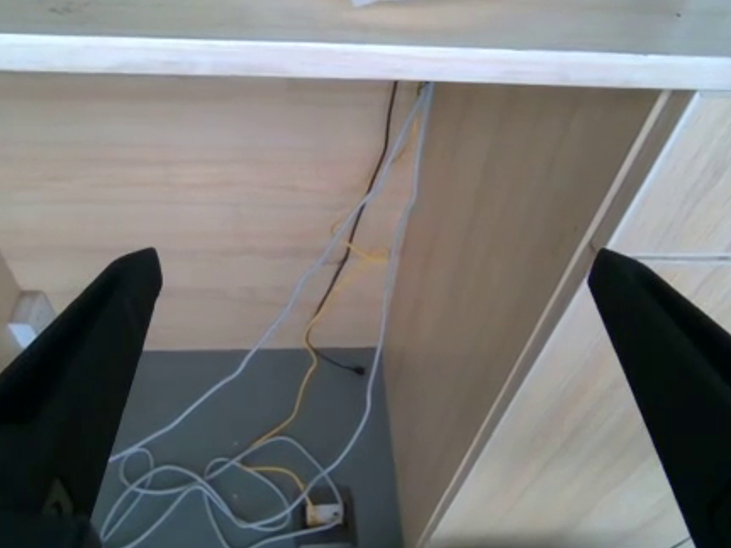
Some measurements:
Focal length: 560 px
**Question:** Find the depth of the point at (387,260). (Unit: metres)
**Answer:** About 1.053 m.

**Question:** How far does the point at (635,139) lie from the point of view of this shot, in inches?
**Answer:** About 14.4 in.

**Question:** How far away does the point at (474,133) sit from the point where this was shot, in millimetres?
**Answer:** About 650 mm.

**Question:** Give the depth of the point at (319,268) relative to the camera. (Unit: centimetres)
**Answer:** About 106.3 cm.

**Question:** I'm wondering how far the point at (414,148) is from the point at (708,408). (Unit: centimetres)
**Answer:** About 79.4 cm.

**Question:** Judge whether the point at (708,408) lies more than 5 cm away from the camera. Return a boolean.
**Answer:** True

